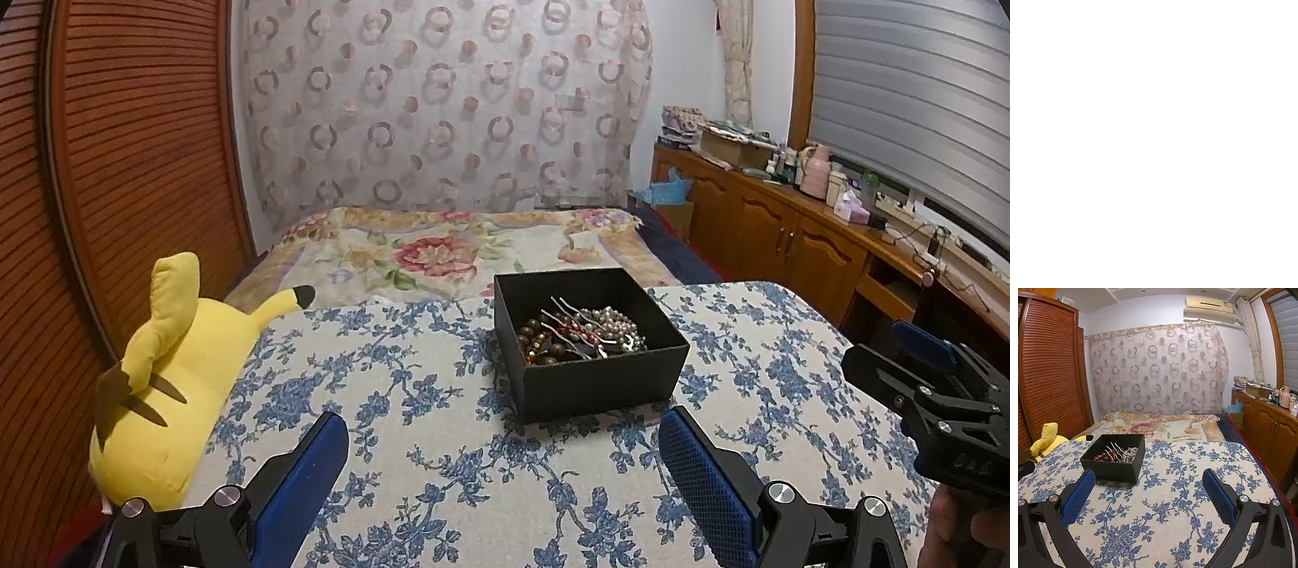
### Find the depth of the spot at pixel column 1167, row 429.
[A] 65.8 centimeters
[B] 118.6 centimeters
[B]

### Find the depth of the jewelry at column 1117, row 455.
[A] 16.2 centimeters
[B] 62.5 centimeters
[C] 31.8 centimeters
[C]

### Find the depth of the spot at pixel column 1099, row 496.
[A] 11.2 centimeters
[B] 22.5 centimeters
[B]

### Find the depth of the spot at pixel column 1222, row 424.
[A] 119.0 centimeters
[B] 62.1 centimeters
[A]

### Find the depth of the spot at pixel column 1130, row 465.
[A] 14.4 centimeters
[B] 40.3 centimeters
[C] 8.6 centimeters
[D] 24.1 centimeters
[D]

